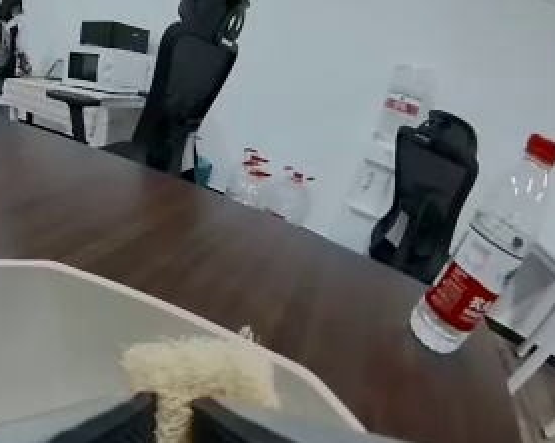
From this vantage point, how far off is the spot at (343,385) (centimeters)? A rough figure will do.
The camera is 23 cm from the spot at (343,385).
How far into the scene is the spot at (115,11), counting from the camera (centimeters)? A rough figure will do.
Around 226 cm.
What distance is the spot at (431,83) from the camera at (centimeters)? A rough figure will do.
Depth: 189 cm.
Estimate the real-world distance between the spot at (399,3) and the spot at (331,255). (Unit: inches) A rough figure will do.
Around 87 in.
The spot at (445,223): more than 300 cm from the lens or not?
nope
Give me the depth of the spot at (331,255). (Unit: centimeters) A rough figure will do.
Maybe 43 cm.
